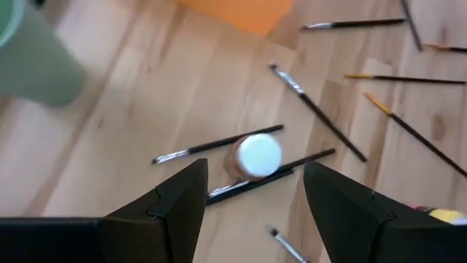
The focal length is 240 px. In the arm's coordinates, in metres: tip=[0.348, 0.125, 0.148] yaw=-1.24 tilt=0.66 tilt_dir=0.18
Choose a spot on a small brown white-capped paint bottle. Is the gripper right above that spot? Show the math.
Small brown white-capped paint bottle: pixel (253, 159)
Going straight down, the gripper lands at: (230, 192)
Offset right in the picture ≈ 0.005 m
Offset up in the picture ≈ 0.014 m
Picture right, in the arm's axes = (cos(yaw), sin(yaw)) = (cos(-1.24), sin(-1.24)) = (0.325, -0.946)
Picture up, in the arm's axes = (-sin(yaw), cos(yaw)) = (0.946, 0.325)
Move = offset right * picture right + offset up * picture up = 0.005 * (0.325, -0.946) + 0.014 * (0.946, 0.325) = (0.015, 0.000) m
Target = tip + move = (0.348, 0.125) + (0.015, 0.000) = (0.363, 0.125) m
Length of the move = sqrt(0.015^2 + 0.000^2) = 0.015 m
Lined up (within 0.02 m)? 0.015 < 0.02, so yes
